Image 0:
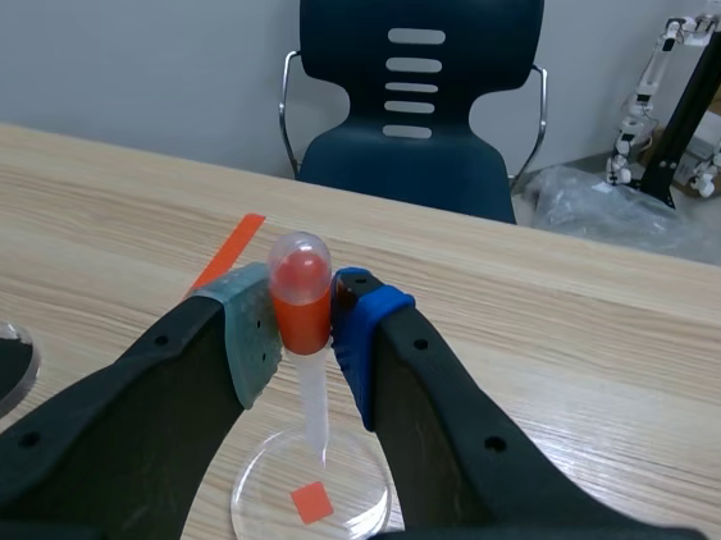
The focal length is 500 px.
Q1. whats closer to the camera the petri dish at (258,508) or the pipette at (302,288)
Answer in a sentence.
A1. Looking at the petri dish at (258,508) and the pipette at (302,288), what sits nearer the lens is the pipette.

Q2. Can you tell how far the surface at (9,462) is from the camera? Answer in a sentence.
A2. Measured from the camera, the surface at (9,462) is 5.6 cm away.

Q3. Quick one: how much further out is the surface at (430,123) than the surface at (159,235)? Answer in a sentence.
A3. The surface at (430,123) sits deeper in the scene than the surface at (159,235), by 64.6 cm.

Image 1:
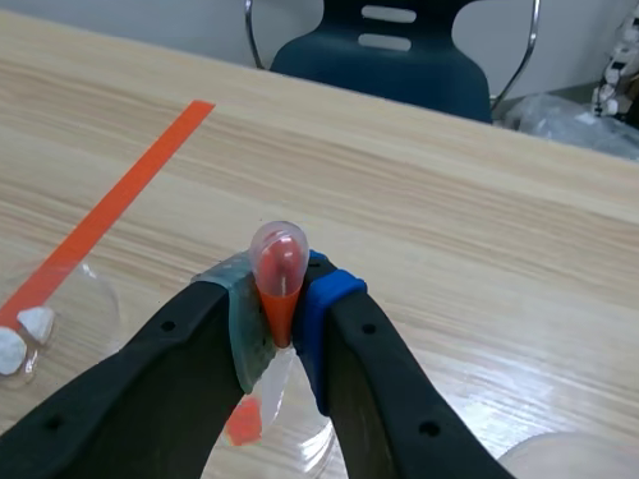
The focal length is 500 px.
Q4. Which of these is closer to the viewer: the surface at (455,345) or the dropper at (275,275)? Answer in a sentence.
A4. For the surface at (455,345) versus the dropper at (275,275), closer to the camera is the dropper at (275,275).

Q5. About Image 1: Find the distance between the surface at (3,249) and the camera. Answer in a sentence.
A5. The distance between the camera and the surface at (3,249) comes out to 31.2 cm.

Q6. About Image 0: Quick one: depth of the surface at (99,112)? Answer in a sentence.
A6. The surface at (99,112) appears at a camera distance of 101.0 cm.

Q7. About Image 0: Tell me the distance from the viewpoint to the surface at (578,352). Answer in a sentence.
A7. The depth of the surface at (578,352) is 37.0 cm.

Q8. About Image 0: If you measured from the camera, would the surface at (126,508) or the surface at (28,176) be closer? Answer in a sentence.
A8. Looking at the surface at (126,508) and the surface at (28,176), the camera sits closer to the surface at (126,508).

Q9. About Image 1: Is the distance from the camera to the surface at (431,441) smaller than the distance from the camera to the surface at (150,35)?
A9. yes

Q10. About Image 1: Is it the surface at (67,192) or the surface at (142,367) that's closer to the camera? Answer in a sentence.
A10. Of the surface at (67,192) and the surface at (142,367), the one in front from the camera's view is the surface at (142,367).

